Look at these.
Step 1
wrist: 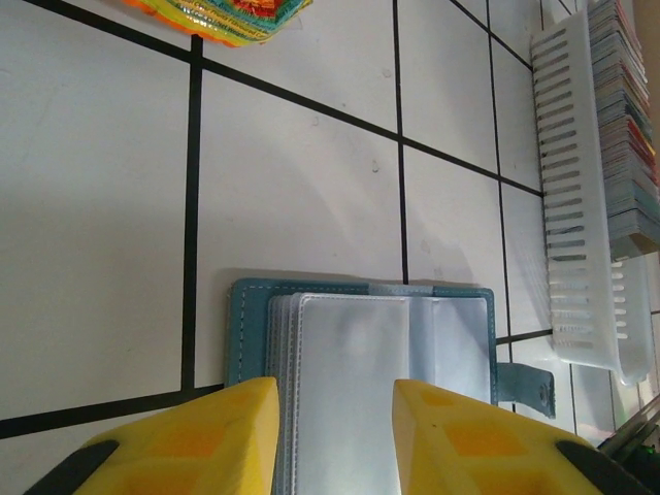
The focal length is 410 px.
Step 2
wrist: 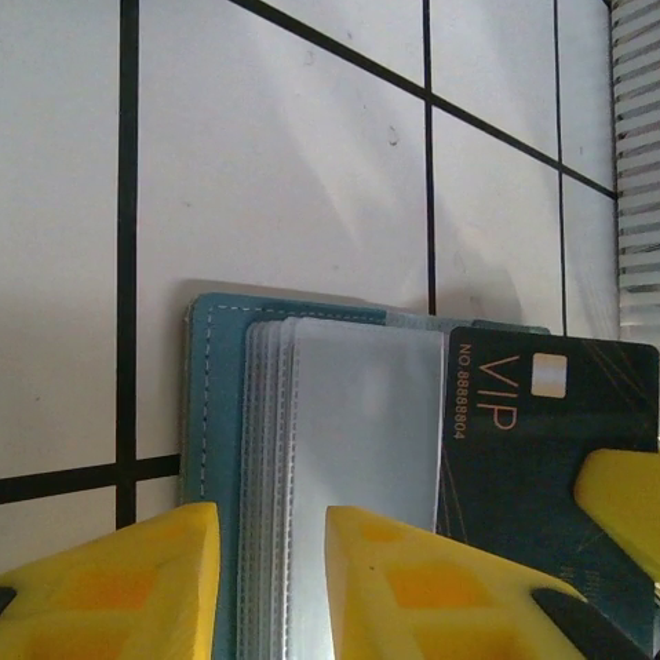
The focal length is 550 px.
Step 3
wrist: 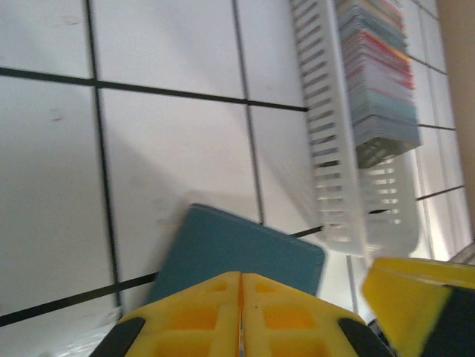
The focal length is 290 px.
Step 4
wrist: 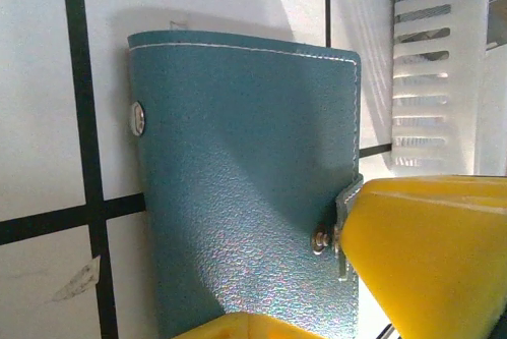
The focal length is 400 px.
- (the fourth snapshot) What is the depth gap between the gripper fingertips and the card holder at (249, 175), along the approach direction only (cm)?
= 1.1
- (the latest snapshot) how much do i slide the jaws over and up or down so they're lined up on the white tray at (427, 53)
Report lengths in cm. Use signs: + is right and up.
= (8.4, 4.6)
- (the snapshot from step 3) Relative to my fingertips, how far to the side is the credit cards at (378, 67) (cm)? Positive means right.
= 10.4
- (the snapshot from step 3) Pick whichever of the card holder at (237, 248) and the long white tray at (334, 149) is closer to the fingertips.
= card holder
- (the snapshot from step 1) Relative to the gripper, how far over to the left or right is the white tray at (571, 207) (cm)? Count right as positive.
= 16.5
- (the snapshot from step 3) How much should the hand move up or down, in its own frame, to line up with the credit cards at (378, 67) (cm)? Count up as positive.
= 5.1
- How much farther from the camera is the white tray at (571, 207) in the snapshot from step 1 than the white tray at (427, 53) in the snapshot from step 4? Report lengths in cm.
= 9.7
